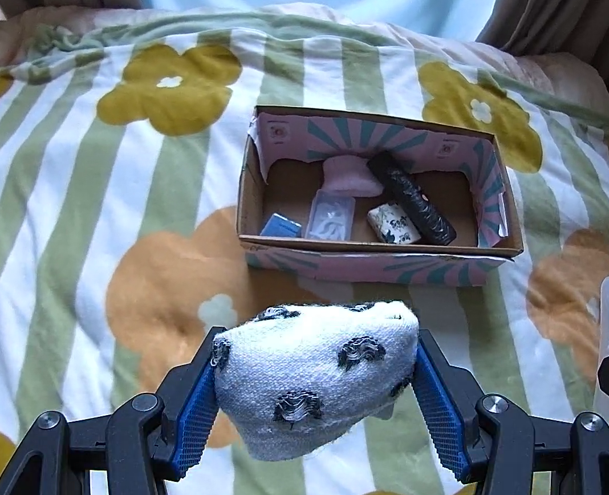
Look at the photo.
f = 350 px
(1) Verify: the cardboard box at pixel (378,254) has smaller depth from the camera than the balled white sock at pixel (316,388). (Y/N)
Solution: N.
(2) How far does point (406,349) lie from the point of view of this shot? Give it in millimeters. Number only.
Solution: 102
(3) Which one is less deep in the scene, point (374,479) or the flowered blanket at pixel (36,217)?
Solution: point (374,479)
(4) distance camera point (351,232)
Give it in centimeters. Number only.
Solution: 46.3
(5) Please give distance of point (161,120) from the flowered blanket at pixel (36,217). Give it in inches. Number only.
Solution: 9.9
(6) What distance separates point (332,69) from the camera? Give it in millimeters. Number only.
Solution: 597
